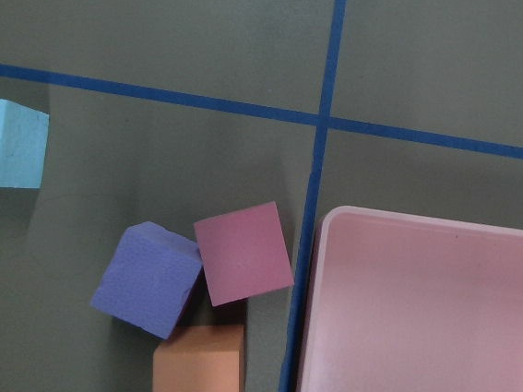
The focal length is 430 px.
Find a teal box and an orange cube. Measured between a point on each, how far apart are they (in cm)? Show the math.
Teal box: at (23, 124), depth ≈ 32.0 cm
Orange cube: at (201, 357), depth ≈ 29.8 cm
Offset across the image ≈ 21.6 cm
Depth offset = 32.0 − 29.8 = 2.2 cm
Straight-line distance = √(offset across the image² + depth offset²) = √(21.6² + 2.2²) = 21.7 cm
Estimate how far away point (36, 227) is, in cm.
35.0
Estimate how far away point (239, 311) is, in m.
0.357
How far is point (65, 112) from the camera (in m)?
0.355
